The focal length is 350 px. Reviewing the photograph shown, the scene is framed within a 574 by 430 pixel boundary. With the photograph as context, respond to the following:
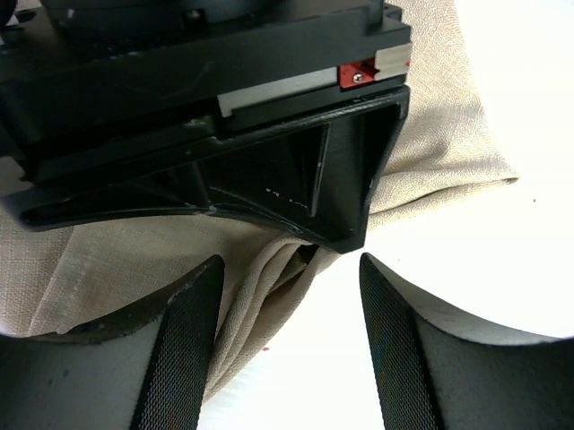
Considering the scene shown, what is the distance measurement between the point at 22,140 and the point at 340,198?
0.095 meters

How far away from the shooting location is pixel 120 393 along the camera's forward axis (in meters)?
0.063

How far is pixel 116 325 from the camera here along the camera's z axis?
0.077 m

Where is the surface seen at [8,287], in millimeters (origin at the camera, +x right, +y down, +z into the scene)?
(-110, 27, 135)

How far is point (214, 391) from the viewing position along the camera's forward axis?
0.156 m

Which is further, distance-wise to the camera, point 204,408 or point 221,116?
point 204,408

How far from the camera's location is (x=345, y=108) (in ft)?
0.286

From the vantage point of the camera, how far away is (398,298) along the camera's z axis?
9.5 centimetres

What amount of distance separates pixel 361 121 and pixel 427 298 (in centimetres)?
5.5

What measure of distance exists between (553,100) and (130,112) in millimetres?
233

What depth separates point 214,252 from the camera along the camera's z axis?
158mm

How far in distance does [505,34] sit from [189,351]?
214mm

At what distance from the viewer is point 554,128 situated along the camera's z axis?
206 mm

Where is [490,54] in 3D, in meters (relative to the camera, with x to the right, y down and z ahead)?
(0.105, -0.086, 0.184)

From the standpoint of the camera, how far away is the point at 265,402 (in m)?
0.179

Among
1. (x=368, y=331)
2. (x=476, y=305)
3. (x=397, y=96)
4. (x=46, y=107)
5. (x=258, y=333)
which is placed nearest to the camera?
(x=46, y=107)

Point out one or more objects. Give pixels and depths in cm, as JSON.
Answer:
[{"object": "napkin", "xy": [108, 260], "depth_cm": 14.4}]

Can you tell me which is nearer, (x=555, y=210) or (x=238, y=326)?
(x=238, y=326)
